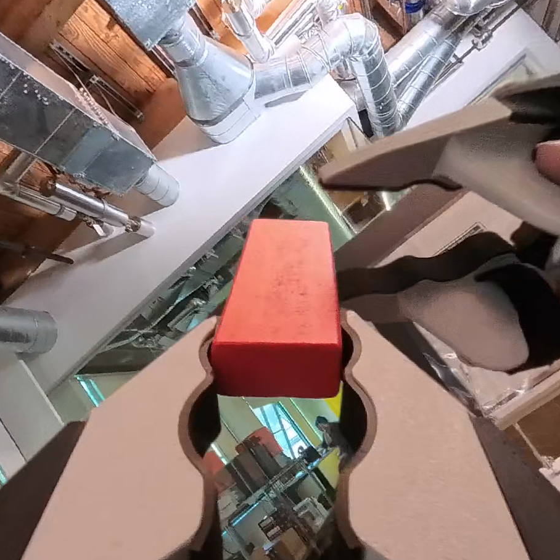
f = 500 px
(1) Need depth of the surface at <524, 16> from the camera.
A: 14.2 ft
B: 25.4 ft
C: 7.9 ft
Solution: A
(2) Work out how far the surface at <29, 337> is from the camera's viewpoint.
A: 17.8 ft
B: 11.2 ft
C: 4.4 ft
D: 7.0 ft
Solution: B
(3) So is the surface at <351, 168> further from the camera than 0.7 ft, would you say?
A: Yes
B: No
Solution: B
